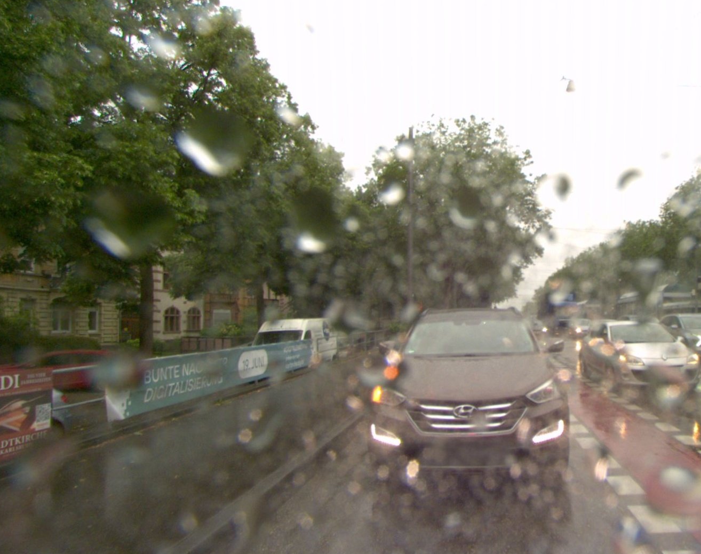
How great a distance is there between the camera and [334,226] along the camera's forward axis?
103 ft

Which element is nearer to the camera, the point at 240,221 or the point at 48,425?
the point at 48,425

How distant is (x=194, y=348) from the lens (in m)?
43.7

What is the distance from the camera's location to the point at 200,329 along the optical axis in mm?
51797

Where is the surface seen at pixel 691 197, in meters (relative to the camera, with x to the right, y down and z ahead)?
(46.82, -11.55, 58.42)

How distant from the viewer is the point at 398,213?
43.2 metres

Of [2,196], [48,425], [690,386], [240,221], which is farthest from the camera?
[240,221]

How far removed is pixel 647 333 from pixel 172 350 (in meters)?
37.3

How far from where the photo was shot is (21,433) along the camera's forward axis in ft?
18.9

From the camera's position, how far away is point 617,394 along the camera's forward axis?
27.9ft

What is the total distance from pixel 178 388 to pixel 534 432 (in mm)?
6087

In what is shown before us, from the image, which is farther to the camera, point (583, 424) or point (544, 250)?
point (544, 250)

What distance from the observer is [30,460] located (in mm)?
5844

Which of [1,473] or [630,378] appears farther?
[630,378]

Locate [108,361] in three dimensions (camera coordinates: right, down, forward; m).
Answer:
(-7.91, 3.05, 19.65)

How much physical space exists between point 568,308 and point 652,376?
109 feet

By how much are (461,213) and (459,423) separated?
30.9 m

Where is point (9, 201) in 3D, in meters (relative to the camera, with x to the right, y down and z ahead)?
(-5.19, -1.14, 9.85)

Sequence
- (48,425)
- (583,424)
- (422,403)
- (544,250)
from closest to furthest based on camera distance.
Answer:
(422,403), (48,425), (583,424), (544,250)

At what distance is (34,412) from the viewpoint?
5908mm

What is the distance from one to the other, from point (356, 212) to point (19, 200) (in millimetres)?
24839

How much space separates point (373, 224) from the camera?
3487 centimetres

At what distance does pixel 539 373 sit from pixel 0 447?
204 inches
